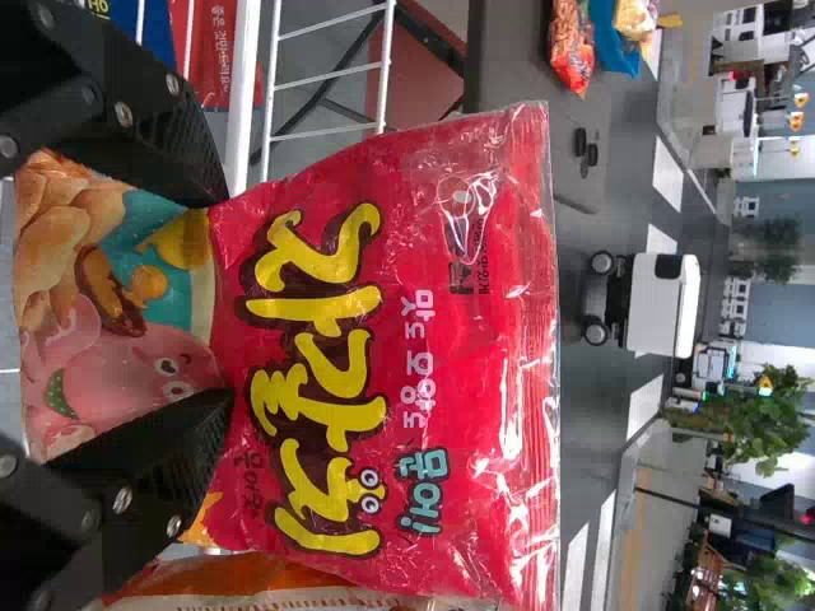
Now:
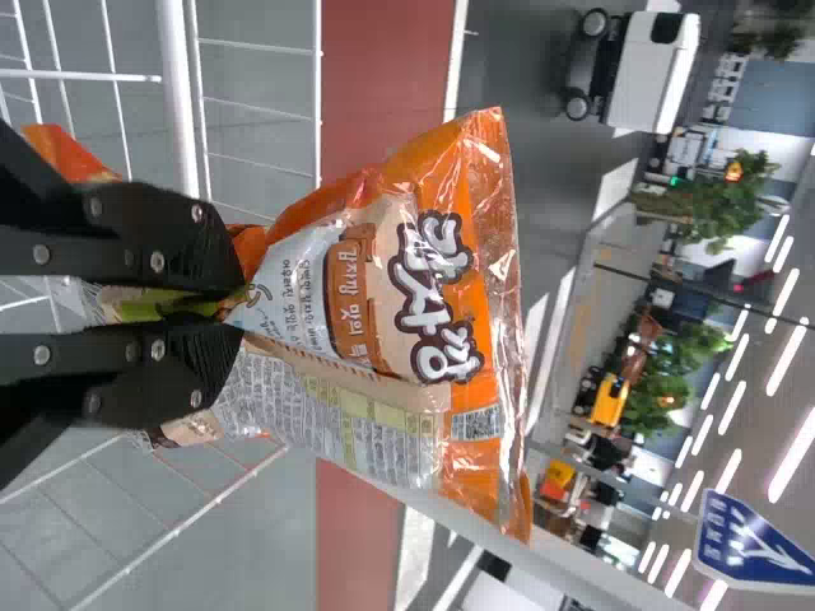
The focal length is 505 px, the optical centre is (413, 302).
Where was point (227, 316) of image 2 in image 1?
moved
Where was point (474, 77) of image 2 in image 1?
hidden
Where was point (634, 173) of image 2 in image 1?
[662, 389]
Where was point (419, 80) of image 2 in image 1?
hidden
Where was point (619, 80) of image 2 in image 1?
[632, 310]
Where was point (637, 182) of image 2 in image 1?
[666, 398]
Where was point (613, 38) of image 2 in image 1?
[621, 275]
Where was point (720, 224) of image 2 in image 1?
[765, 442]
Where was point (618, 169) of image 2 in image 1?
[645, 387]
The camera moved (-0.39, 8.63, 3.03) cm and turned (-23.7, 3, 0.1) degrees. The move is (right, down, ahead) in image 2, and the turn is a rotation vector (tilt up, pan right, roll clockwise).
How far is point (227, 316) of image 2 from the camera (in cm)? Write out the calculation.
Match in image 1: it moved, so can't triangulate
Depth: about 16.7 cm
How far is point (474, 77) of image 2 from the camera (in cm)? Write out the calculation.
Match in image 1: hidden, so can't triangulate
Depth: about 241.0 cm
